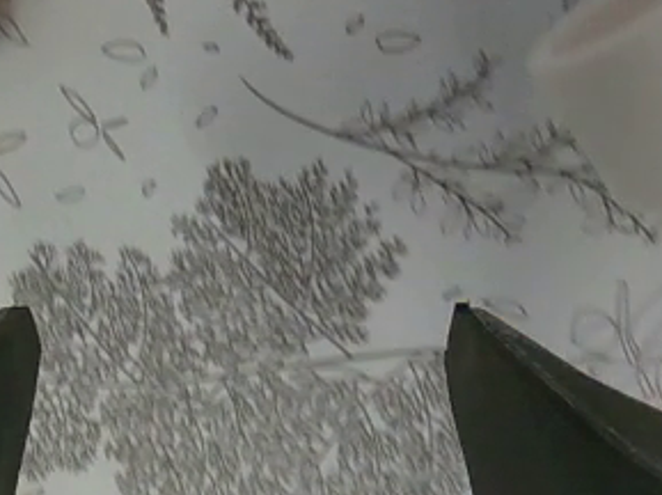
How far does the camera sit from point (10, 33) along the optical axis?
198mm

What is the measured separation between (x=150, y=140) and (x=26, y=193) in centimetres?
3.4

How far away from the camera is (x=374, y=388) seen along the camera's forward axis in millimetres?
200

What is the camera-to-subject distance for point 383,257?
0.193 meters

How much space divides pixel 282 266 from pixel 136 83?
0.170 feet

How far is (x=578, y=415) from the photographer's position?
0.101 m

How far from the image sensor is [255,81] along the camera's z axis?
0.190 m

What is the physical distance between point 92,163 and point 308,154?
0.050m

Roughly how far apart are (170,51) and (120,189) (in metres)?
0.033

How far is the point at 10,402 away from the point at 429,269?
94 mm

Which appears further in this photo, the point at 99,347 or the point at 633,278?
the point at 99,347

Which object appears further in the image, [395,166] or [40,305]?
[40,305]

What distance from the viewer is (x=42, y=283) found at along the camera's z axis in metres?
0.210

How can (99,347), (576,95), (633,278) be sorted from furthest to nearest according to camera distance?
(99,347) > (633,278) > (576,95)

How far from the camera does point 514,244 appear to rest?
188 millimetres

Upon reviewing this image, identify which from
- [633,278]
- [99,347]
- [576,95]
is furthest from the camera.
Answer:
[99,347]

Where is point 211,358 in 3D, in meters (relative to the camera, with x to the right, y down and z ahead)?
(-0.028, 0.025, 0.205)

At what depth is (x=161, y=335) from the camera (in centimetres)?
20.7

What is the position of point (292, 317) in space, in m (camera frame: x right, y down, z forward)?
(-0.009, 0.015, 0.200)

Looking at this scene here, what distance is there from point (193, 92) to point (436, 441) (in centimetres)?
9.3

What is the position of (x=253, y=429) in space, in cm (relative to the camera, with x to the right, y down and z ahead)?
(-1.8, 4.2, 20.7)

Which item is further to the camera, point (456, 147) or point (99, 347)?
point (99, 347)

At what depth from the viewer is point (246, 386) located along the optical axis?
205mm
